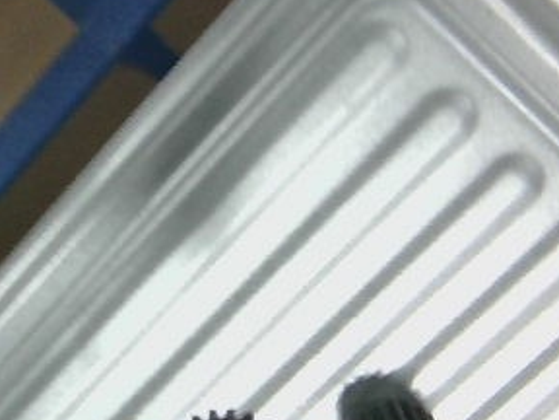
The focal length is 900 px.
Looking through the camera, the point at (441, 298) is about 9.0 inches away.
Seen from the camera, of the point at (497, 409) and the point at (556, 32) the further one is the point at (497, 409).
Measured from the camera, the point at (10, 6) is 7.7 inches away.
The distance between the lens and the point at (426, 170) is 8.5 inches.
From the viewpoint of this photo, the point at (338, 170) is 8.4 inches away.
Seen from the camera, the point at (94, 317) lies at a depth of 8.5 inches.
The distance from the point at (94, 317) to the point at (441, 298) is 3.3 inches.
